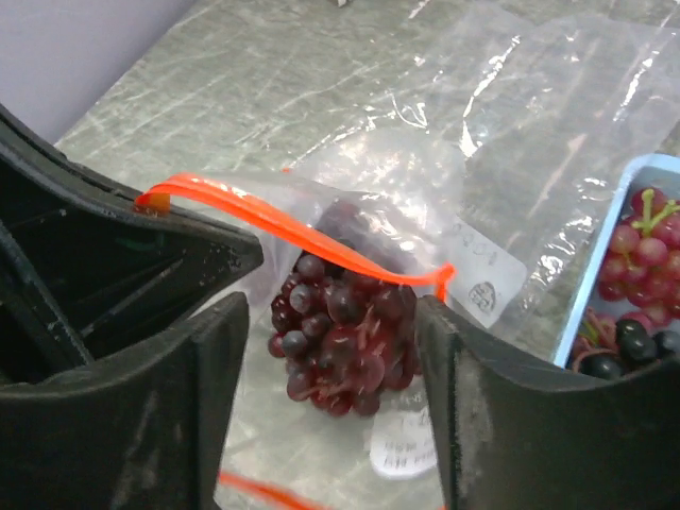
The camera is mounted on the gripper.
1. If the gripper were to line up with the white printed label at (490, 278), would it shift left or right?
right
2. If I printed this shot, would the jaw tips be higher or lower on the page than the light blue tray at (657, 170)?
lower
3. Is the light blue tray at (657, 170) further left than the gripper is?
nope
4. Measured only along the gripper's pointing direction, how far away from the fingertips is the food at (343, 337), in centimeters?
3.6cm
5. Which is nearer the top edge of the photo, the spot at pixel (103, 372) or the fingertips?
the fingertips
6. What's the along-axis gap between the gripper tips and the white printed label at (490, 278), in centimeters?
11.2cm
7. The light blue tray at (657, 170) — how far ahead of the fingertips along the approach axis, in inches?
4.9in
